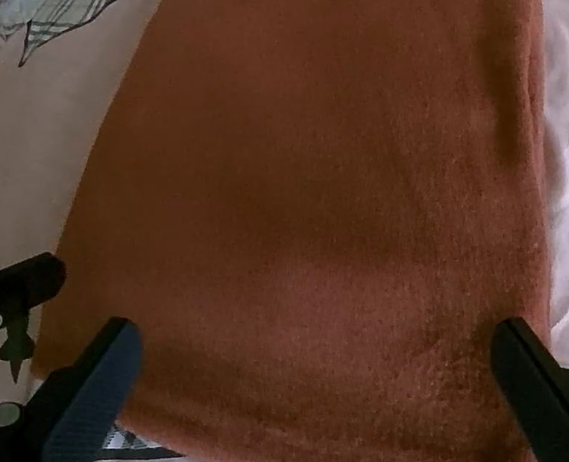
If I'm looking through this camera, how far away is the spot at pixel <373, 70> in inches? Answer: About 7.4in.
Tell me the distance between the camera and the spot at pixel <45, 339>. In inches, please. Answer: 8.4in, roughly.
Find the depth of the spot at pixel <231, 174>. In inches, please. Answer: Close to 7.6in.
Is the spot at pixel <295, 165> in front of the spot at pixel <542, 176>, as seen from the camera? Answer: No
